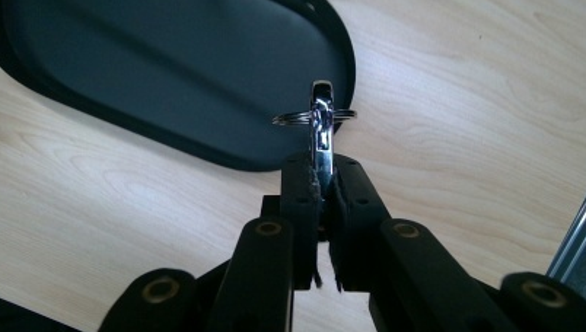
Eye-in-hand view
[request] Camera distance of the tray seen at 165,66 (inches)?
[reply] 10.5 in.
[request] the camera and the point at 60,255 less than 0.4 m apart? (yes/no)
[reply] Yes.
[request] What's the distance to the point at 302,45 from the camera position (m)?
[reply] 0.270 m.
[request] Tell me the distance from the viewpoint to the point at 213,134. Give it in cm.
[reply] 27.3 cm.
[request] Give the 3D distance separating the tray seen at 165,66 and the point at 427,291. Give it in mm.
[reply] 271 mm.
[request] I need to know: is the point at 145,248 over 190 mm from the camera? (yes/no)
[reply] Yes.
